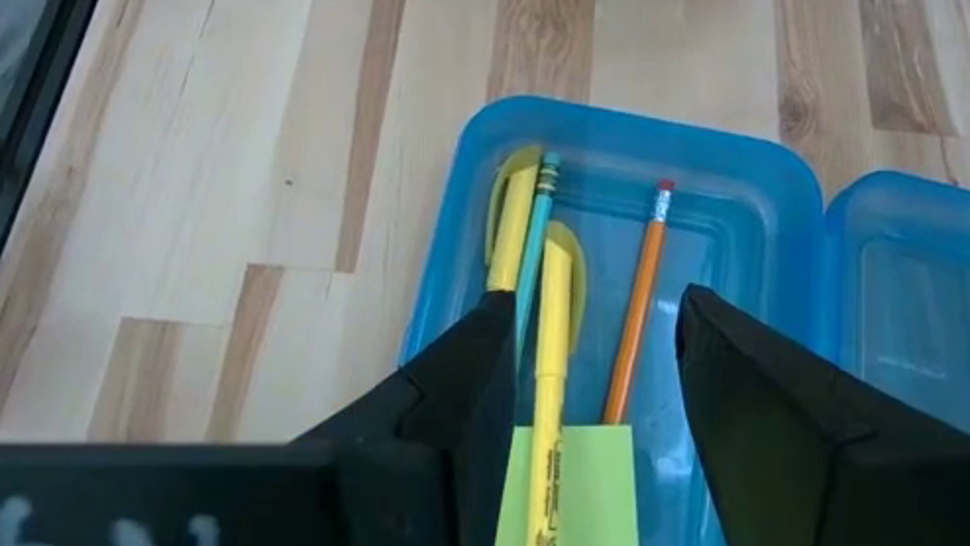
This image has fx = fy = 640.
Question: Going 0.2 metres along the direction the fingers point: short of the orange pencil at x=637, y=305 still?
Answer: No

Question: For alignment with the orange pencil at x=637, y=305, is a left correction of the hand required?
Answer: No

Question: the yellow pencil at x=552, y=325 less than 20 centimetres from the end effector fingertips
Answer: Yes

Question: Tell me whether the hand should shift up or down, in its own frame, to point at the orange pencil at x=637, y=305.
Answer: Down

